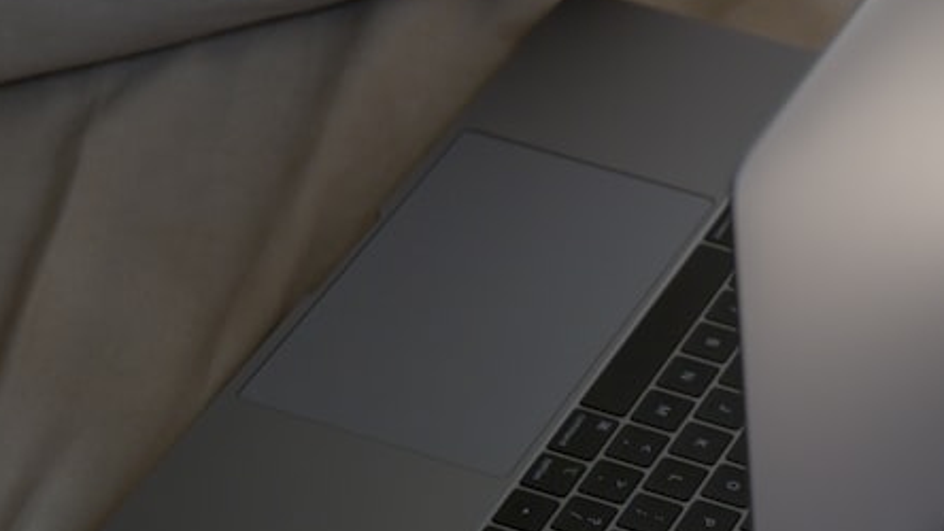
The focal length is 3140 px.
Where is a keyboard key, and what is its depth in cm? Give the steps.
Location: (660, 330)
Edges: (592, 453), (721, 249)
Span in the image = sqrt((721 - 592)^2 + (453 - 249)^2) = 241 px
Actual span: about 8.0 cm
Distance from the camera = focal length * actual span / span in the image = 3140 * 8.0 / 241 = 104.2 cm
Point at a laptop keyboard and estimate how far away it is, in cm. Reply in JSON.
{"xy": [638, 498], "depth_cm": 99.3}
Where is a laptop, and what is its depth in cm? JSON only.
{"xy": [713, 315], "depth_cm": 104.1}
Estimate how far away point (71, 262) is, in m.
1.088
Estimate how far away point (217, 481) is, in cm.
101.6
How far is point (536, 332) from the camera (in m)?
1.050
